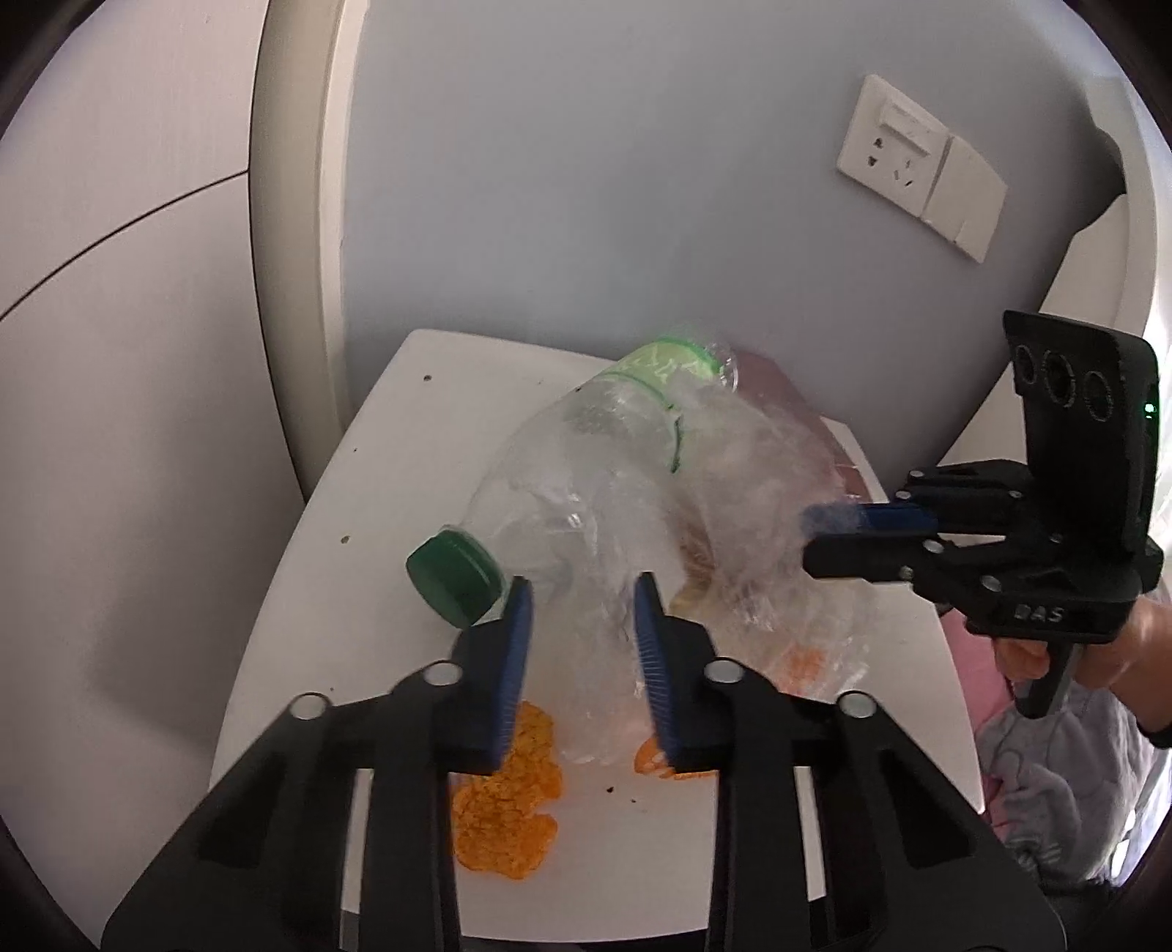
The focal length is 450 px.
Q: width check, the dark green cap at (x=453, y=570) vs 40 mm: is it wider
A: No
